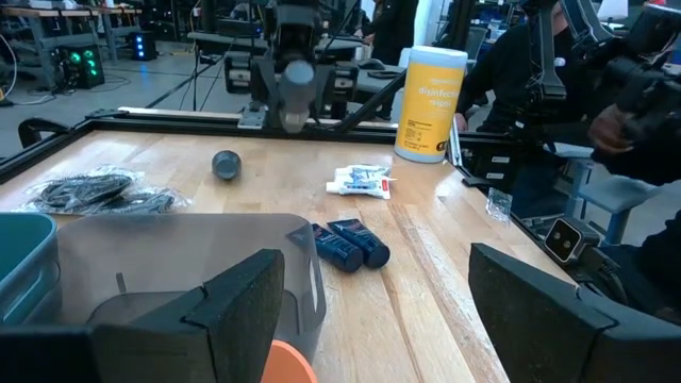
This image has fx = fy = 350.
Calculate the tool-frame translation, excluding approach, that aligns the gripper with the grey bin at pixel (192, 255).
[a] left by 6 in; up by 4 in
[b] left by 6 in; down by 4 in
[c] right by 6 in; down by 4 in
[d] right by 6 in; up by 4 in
[b] left by 6 in; down by 4 in
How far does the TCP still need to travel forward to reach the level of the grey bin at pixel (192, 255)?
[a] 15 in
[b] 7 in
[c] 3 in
[b] 7 in
